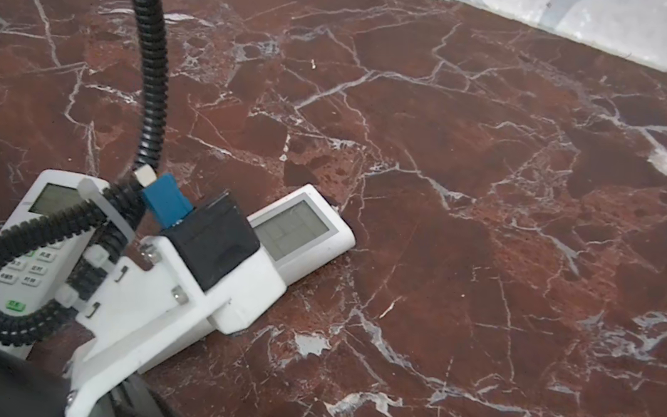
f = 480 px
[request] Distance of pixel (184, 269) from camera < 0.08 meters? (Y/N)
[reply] N
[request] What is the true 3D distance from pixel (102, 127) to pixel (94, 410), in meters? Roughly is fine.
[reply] Around 0.30 meters.
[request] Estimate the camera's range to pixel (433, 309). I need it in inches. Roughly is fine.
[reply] The depth is 12 inches.
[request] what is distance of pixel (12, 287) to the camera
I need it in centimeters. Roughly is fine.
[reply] It's 27 centimeters away.
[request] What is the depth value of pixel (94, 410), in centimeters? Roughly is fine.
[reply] Looks like 14 centimeters.
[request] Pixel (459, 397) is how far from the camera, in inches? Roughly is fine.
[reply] That's 10 inches.
